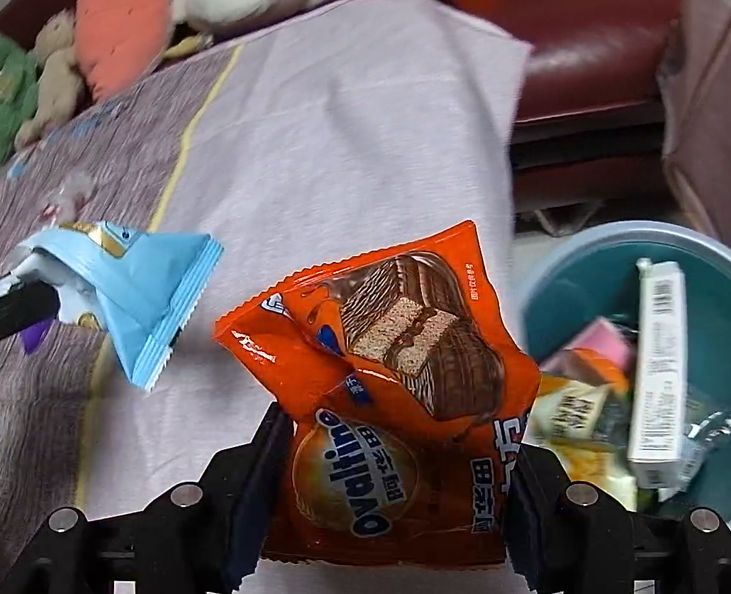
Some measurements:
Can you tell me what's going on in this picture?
A black gripper holds an orange Ovaltine snack packet above a pale cloth, with a light blue wrapper on the left and a bin of packaging on the right.
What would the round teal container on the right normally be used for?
Holding rubbish
Please identify which of the white box located at 658,371 and point 118,336 is nearest the camera.
point 118,336
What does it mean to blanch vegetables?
Boil briefly, then cool in ice water
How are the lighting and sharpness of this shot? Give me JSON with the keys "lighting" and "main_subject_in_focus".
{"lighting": "moderate indoor light", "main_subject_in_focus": true}
